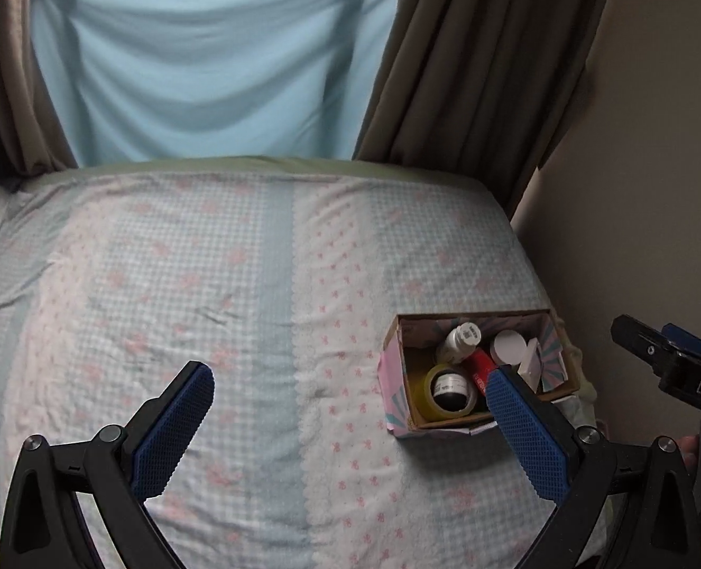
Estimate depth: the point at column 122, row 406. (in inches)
16.0 inches.
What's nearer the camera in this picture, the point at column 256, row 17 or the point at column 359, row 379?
The point at column 359, row 379.
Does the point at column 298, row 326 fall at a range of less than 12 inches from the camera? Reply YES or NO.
NO.
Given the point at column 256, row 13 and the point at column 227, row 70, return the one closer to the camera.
The point at column 256, row 13.
